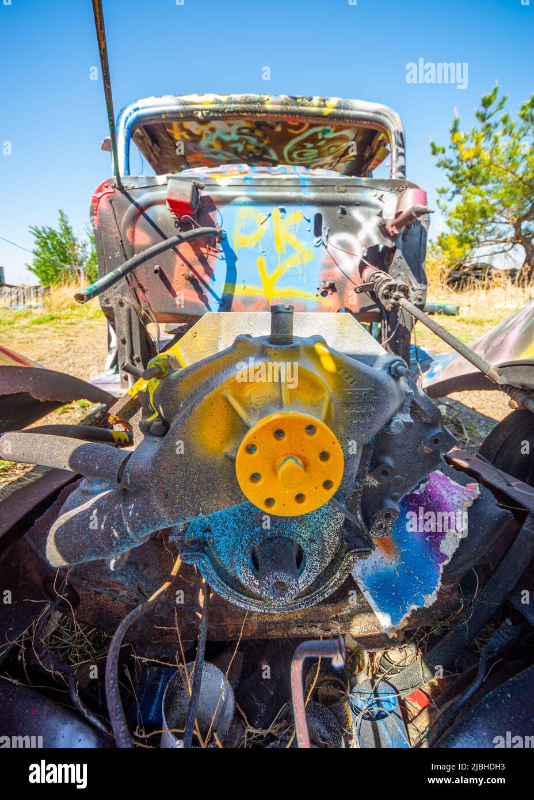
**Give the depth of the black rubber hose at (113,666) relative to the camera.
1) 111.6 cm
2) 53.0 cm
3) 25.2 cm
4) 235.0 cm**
2

